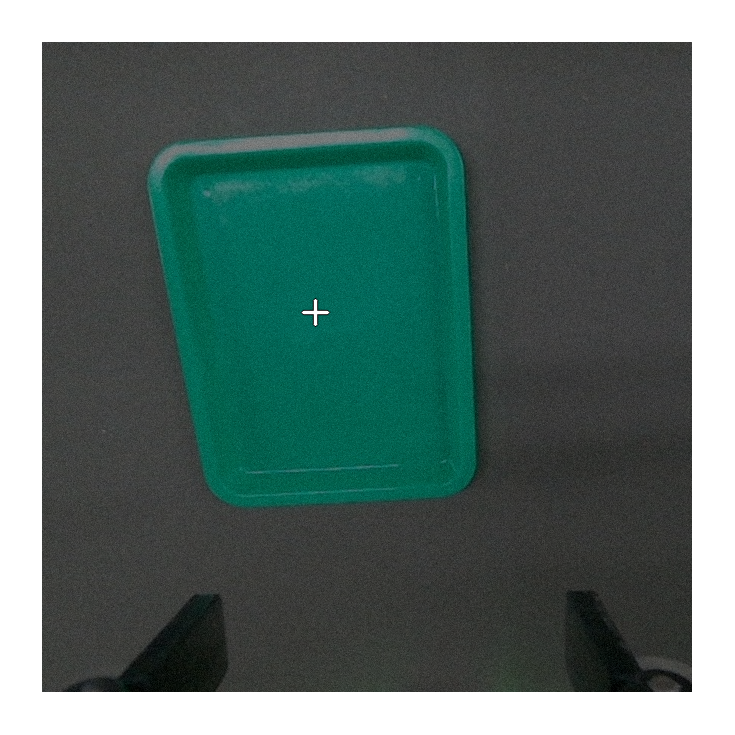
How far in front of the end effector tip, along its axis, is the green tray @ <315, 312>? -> about 391 mm
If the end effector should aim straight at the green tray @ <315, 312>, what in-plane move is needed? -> 101 mm left, 119 mm up
